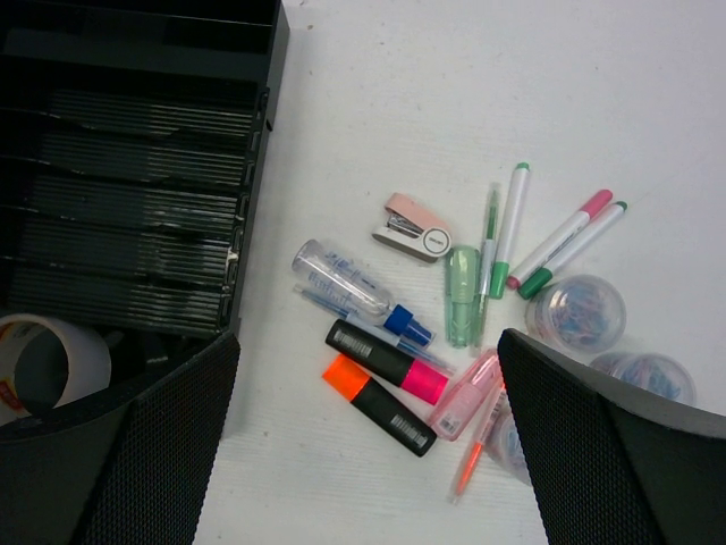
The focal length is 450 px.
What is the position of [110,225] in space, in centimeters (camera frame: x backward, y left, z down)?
(-39.0, 23.1, -4.8)

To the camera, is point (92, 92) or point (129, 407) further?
point (92, 92)

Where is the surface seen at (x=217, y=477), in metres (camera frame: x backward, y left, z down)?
(-0.368, 0.129, 0.164)

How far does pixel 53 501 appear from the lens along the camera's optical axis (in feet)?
0.210

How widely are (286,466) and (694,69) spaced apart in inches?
20.09

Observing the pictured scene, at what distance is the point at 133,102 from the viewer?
40.1 cm

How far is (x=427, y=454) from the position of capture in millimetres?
367

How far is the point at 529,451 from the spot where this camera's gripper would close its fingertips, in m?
0.060

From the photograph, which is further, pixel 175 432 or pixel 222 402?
pixel 222 402

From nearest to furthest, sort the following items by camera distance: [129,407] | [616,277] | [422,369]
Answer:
1. [129,407]
2. [422,369]
3. [616,277]

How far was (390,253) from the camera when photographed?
39.1 centimetres

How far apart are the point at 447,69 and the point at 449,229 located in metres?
0.160

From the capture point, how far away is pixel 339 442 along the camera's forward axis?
14.56 inches

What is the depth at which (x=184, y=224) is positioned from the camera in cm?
39.0

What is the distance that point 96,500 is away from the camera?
0.242ft

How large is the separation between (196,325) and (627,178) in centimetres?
40.0

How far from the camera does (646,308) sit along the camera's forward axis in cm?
38.1

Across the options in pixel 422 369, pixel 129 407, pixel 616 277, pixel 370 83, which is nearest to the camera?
pixel 129 407

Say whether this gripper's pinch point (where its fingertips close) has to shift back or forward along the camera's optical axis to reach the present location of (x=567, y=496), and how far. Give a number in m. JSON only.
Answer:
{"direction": "back", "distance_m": 0.047}

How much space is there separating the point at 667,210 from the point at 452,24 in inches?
10.27

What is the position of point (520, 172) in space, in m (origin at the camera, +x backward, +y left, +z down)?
(-0.391, -0.130, -0.094)

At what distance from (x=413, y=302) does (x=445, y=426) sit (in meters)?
0.104

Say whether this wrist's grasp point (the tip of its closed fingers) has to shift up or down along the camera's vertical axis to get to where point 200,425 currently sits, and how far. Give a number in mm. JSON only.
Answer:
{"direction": "down", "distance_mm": 21}

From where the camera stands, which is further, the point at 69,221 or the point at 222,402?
the point at 69,221

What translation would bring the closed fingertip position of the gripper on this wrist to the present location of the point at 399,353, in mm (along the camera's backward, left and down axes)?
(-217, -24, 43)

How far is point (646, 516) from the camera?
0.074 meters

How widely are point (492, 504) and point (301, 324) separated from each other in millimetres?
217
